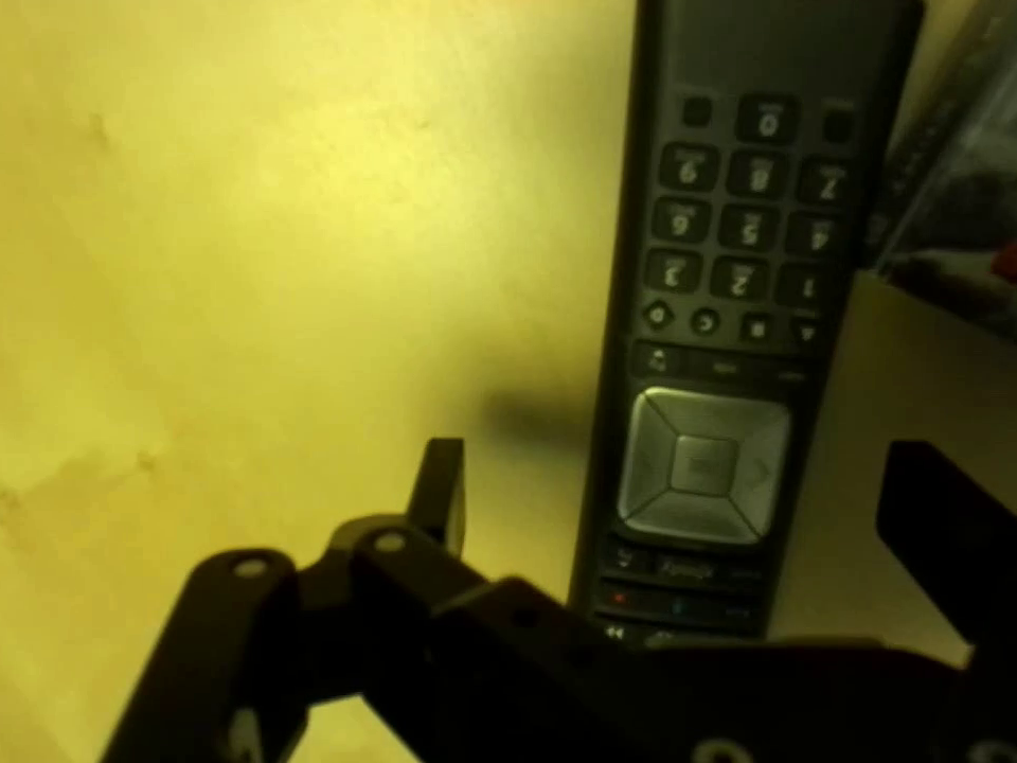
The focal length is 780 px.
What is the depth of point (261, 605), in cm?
9.9
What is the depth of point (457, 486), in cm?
13.5
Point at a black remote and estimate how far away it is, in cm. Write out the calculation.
Position in the image: (767, 75)
Edges: (610, 302), (837, 328)
Size in the image = √((837 − 610)² + (328 − 302)²) = 228 px
Physical size ≈ 4.4 cm
Depth = focal length × physical size ÷ size in the image = 780 × 4.4 ÷ 228 = 15.1 cm
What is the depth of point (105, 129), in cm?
17.2
